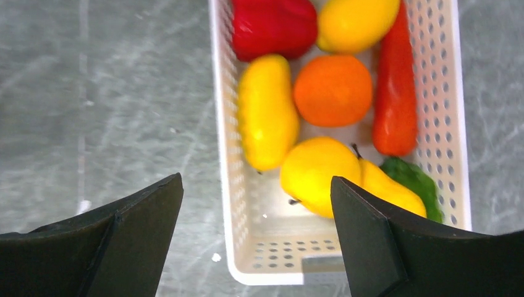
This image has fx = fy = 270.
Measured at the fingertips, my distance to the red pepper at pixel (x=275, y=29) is 16.6 cm.
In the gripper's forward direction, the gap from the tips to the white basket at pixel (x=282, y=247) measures 1.9 cm.
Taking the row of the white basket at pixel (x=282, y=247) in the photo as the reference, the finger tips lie above it.
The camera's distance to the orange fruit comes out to 24.5 cm.
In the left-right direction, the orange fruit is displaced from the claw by 6.7 cm right.
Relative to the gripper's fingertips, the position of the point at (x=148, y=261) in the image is lower.
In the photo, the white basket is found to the right of the gripper.
